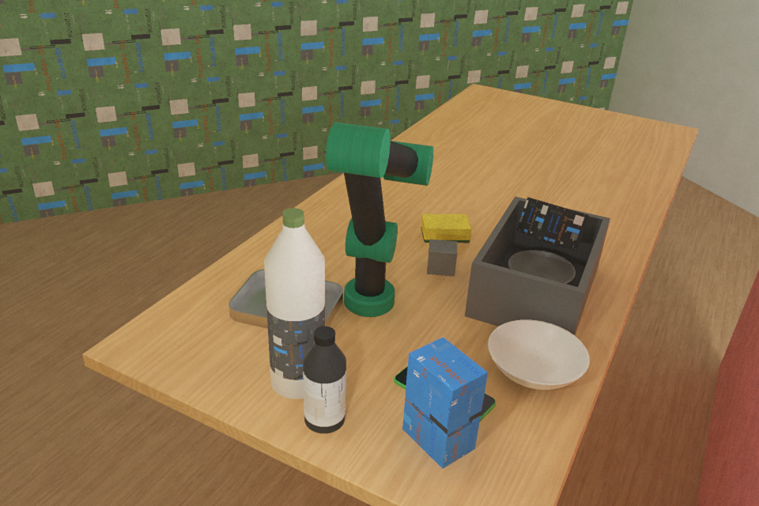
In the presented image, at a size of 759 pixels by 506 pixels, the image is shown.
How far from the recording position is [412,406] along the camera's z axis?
0.983 meters

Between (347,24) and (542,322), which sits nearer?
(542,322)

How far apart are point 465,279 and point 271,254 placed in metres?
0.536

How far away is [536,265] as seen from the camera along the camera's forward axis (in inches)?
55.62

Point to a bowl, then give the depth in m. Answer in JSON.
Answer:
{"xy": [543, 265], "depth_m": 1.411}

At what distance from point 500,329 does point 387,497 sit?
0.382m

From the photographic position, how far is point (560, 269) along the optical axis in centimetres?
139.1

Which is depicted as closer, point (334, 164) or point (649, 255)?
point (334, 164)

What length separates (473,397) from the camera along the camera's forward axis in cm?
92.7

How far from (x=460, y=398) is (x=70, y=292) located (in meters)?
2.315

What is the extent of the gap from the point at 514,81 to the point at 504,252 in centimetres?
285.3

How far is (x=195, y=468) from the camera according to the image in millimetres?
2040

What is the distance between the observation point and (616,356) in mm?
2569

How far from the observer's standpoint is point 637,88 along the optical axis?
4.207m

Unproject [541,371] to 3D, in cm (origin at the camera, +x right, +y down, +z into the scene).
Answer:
(27.6, 20.1, 114.8)

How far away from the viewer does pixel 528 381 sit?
106.4 cm

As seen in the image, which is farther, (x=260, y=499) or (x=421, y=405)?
(x=260, y=499)

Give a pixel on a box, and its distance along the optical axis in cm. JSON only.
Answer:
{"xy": [553, 223], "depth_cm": 128.7}

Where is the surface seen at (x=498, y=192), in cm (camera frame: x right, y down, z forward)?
(30.5, -15.5, 173.2)
